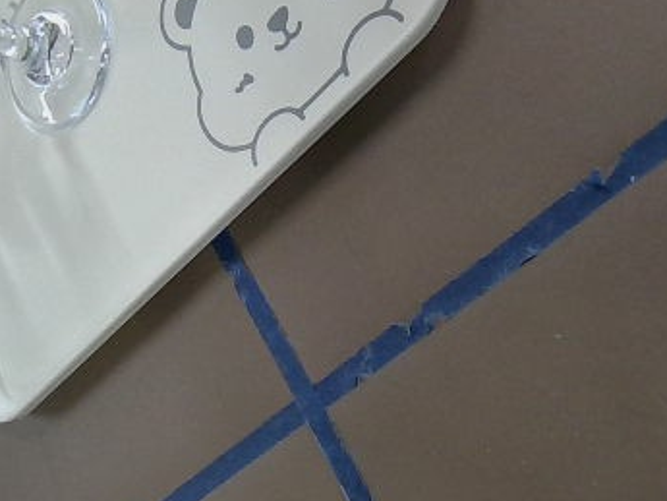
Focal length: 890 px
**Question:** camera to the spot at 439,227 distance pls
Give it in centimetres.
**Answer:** 30.2 cm

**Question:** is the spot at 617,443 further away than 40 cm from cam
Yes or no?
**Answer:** no

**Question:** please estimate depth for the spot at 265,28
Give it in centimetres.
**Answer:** 34.6 cm

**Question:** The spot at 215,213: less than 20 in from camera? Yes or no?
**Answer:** yes

